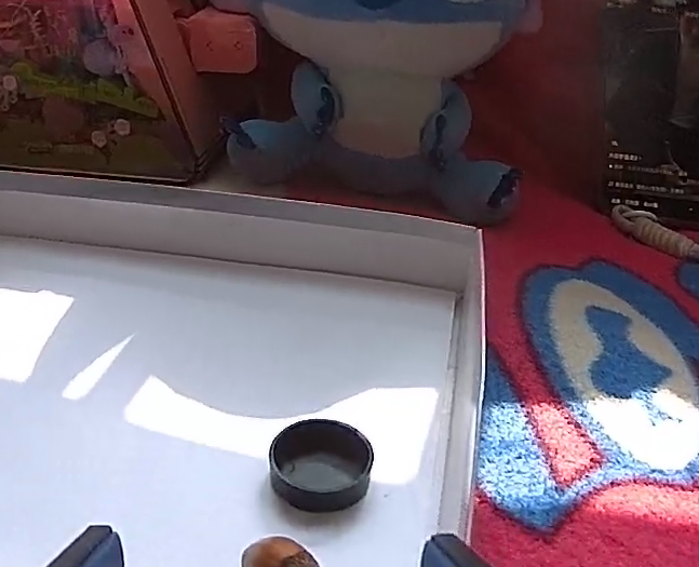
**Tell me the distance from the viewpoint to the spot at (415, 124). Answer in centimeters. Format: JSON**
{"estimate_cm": 41}

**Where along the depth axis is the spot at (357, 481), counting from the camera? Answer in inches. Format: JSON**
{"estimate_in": 10}

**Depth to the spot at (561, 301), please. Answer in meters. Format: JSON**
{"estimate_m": 0.35}

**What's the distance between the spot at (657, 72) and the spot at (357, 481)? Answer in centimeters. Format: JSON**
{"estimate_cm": 33}

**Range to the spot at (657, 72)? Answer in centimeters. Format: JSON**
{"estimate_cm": 44}

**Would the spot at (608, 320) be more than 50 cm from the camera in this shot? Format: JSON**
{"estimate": false}

